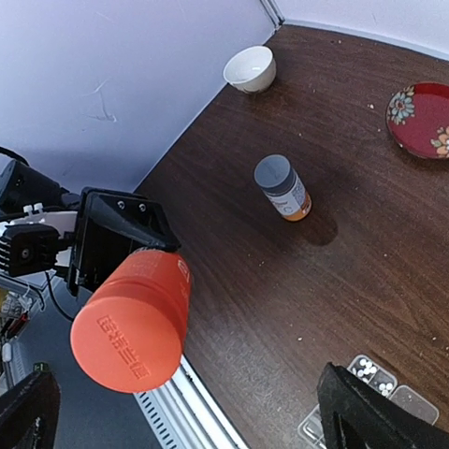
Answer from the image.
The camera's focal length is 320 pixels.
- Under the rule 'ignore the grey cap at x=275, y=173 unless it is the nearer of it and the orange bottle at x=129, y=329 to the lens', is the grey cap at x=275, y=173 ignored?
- yes
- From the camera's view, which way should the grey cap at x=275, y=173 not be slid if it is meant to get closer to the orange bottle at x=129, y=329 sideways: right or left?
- right
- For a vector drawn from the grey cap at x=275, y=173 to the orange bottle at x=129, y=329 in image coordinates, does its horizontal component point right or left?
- left
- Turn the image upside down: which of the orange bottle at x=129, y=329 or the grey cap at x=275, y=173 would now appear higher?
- the orange bottle
